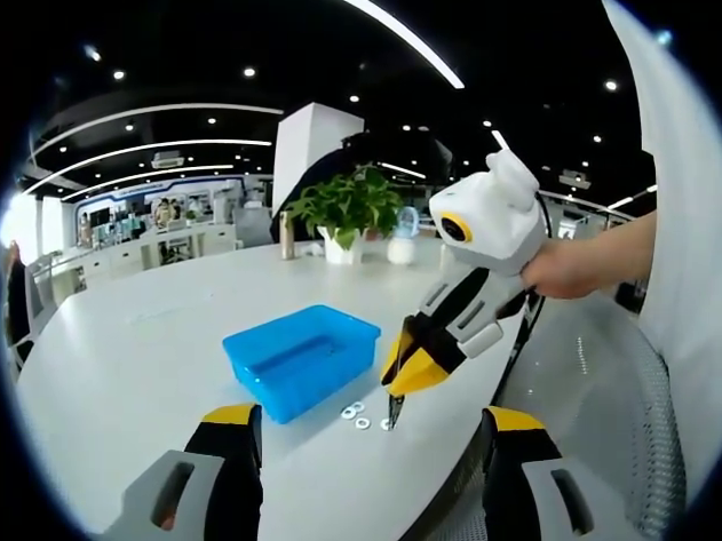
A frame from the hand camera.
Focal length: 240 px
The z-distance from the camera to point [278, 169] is 3192 mm.
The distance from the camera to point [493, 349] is 340 mm.
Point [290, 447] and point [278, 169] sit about 3630 mm from each other.
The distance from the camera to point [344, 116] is 2885 mm.
